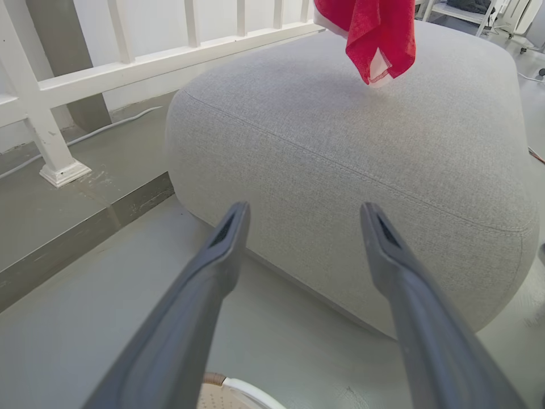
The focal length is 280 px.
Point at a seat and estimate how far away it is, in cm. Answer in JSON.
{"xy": [358, 153], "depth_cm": 32.9}
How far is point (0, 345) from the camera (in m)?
0.393
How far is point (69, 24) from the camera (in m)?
0.607
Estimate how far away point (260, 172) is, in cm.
36.5
